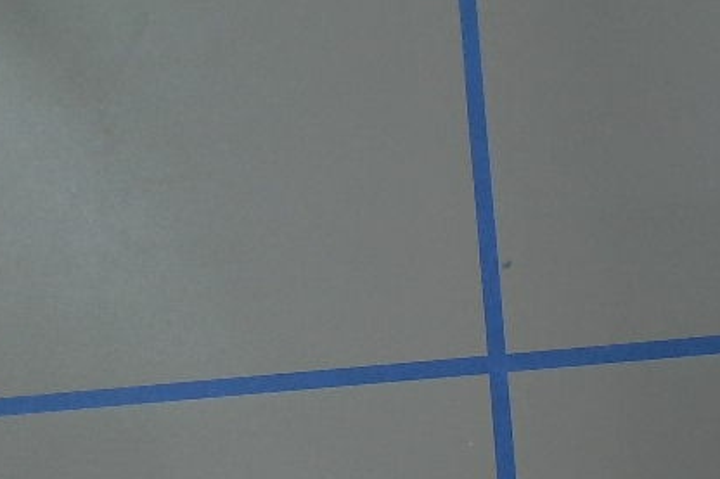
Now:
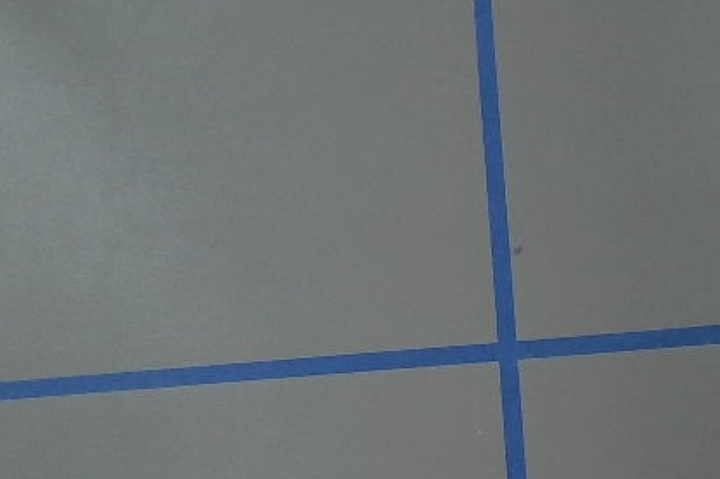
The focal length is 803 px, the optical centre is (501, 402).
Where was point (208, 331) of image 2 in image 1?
[203, 346]
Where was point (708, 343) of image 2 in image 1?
[694, 354]
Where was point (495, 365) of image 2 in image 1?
[485, 378]
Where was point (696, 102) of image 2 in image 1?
[680, 119]
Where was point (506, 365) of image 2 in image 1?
[495, 378]
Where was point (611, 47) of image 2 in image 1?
[597, 65]
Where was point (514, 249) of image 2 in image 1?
[503, 264]
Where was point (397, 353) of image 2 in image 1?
[388, 367]
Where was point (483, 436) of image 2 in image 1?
[474, 448]
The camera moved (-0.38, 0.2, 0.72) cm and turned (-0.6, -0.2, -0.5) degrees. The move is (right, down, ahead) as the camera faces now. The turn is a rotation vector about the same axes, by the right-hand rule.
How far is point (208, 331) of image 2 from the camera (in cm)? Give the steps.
Match in image 1: (203, 346)
Lens distortion: small
Without the rotation = (203, 346) rotated by (0.6, 0.2, 0.5) degrees = (206, 335)
Disparity in y = 335 - 331 = 4 px, too small to triangulate
Depth by eye ≈ 43.6 cm
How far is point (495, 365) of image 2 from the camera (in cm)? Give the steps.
Match in image 1: (485, 378)
Lens distortion: small
Without the rotation = (485, 378) rotated by (0.6, 0.2, 0.5) degrees = (488, 369)
Disparity in x = 488 - 495 = -7 px, too small to triangulate
Depth by eye ≈ 42.5 cm
